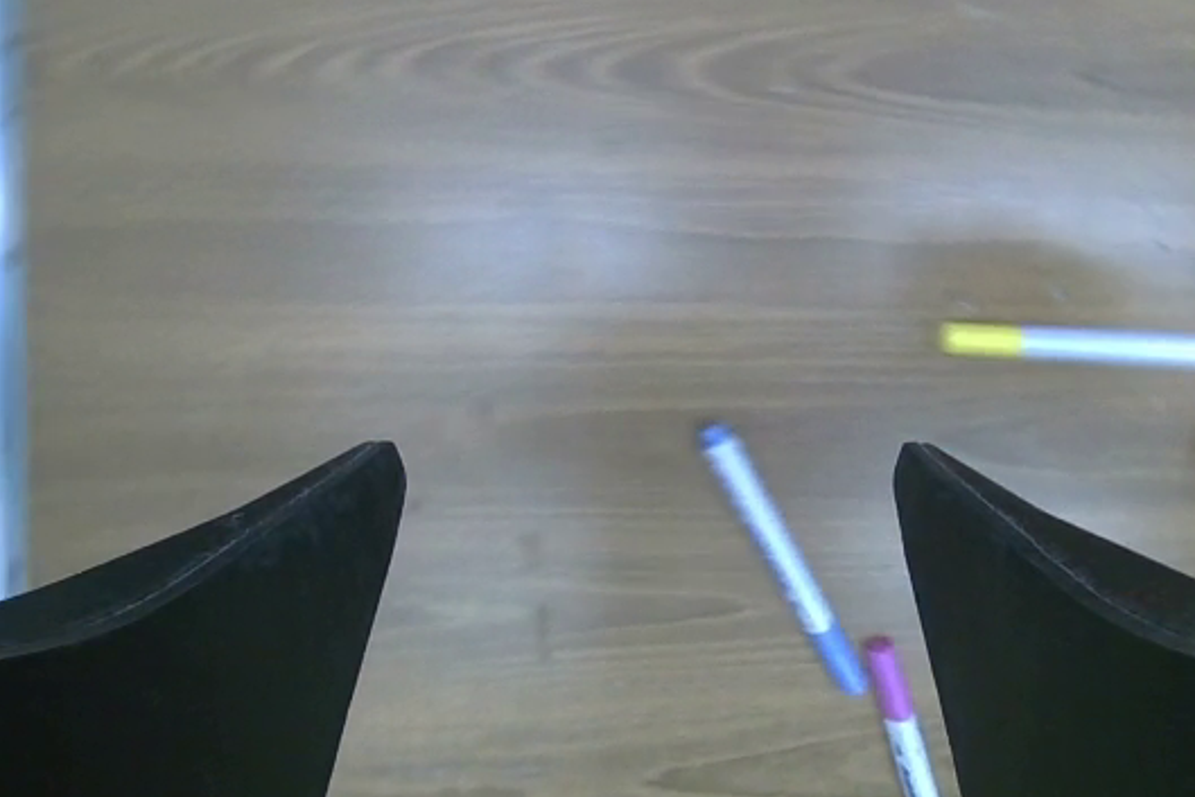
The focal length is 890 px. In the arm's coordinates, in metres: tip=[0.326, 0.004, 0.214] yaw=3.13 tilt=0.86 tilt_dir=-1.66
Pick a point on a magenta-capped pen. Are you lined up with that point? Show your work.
Magenta-capped pen: at (909, 746)
Spot straight below the gripper: (623, 386)
Offset right in the picture ≈ 0.115 m
Offset up in the picture ≈ -0.148 m
Picture right, in the arm's axes = (cos(yaw), sin(yaw)) = (cos(3.13), sin(3.13)) = (-1.000, 0.012)
Picture up, in the arm's axes = (-sin(yaw), cos(yaw)) = (-0.012, -1.000)
Move = offset right * picture right + offset up * picture up = 0.115 * (-1.000, 0.012) + (-0.148) * (-0.012, -1.000) = (-0.113, 0.149) m
Goal = tip + move = (0.326, 0.004) + (-0.113, 0.149) = (0.213, 0.153) m
Distance to move = sqrt((-0.113)^2 + 0.149^2) = 0.187 m
Lined up (within 0.02 m)? 0.187 >= 0.02, so no
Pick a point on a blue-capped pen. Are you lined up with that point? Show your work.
Blue-capped pen: at (778, 547)
Spot straight below the gripper: (623, 386)
Offset right in the picture ≈ 0.061 m
Offset up in the picture ≈ -0.063 m
Picture right, in the arm's axes = (cos(yaw), sin(yaw)) = (cos(3.13), sin(3.13)) = (-1.000, 0.012)
Picture up, in the arm's axes = (-sin(yaw), cos(yaw)) = (-0.012, -1.000)
Move = offset right * picture right + offset up * picture up = 0.061 * (-1.000, 0.012) + (-0.063) * (-0.012, -1.000) = (-0.060, 0.064) m
Goal = tip + move = (0.326, 0.004) + (-0.060, 0.064) = (0.266, 0.068) m
Distance to move = sqrt((-0.060)^2 + 0.064^2) = 0.088 m
Lined up (within 0.02 m)? 0.088 >= 0.02, so no
